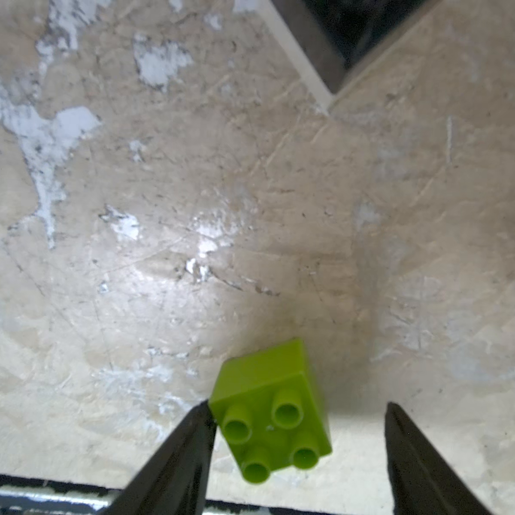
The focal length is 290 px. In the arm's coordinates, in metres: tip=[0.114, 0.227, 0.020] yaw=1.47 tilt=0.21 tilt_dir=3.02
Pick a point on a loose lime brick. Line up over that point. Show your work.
Loose lime brick: at (271, 410)
Where the gripper would land: (295, 421)
Error right in the image ≈ -0.007 m
Error up in the image ≈ 0.011 m
Image right, in the arm's axes = (cos(yaw), sin(yaw)) = (cos(1.47), sin(1.47)) = (0.101, 0.995)
Image up, in the arm's axes = (-sin(yaw), cos(yaw)) = (-0.995, 0.101)
Move = error right × image right + error up × image up = -0.007 × (0.101, 0.995) + 0.011 × (-0.995, 0.101) = (-0.012, -0.006) m
New position = tip + move = (0.114, 0.227) + (-0.012, -0.006) = (0.102, 0.221) m
Distance to move = √((-0.012)² + (-0.006)²) = 0.013 m
Lined up before the move (within 0.02 m)? 0.013 < 0.02, so yes
